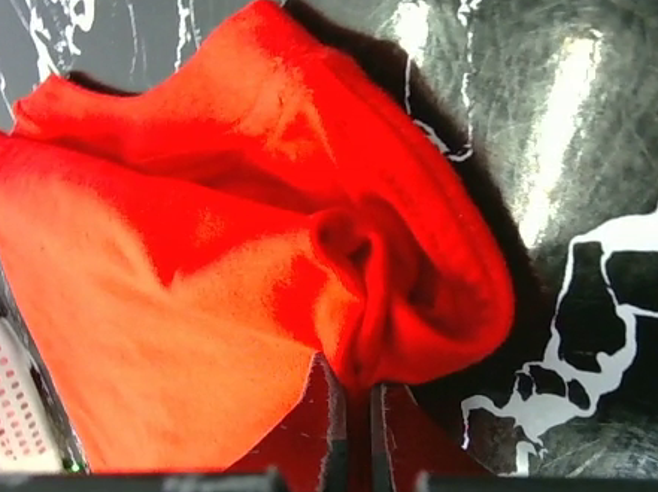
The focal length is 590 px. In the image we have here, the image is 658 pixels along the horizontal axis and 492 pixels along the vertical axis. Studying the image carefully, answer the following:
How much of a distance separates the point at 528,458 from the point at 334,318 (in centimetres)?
5.3

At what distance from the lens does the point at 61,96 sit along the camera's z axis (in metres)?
0.21

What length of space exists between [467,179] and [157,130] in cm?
9.7

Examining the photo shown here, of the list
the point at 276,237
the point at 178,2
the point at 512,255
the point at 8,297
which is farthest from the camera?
the point at 8,297

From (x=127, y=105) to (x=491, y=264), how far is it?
0.12m

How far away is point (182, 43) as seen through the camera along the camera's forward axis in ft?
0.54

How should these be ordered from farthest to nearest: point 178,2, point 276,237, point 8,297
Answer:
point 8,297 → point 178,2 → point 276,237

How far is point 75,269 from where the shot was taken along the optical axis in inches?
8.75

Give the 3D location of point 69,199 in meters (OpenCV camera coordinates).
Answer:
(-0.085, -0.015, 0.200)

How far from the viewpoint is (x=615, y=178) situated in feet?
0.29

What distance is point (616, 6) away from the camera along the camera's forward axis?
82 mm

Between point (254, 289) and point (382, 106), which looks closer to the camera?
point (382, 106)

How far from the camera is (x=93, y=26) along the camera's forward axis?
0.20 m

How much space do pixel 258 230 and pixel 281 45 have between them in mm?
41

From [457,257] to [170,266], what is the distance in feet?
0.28

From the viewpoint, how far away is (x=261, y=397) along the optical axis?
17.1cm

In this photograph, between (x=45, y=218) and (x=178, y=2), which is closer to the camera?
(x=178, y=2)

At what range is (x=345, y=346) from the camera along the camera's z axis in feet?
0.39

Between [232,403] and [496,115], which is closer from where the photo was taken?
[496,115]

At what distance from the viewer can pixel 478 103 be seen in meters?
0.10

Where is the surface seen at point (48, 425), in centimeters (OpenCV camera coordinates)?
(-24.7, 15.9, 51.9)

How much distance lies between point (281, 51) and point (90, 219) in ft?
0.33

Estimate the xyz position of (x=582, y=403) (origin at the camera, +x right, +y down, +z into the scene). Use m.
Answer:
(0.049, 0.030, 0.108)
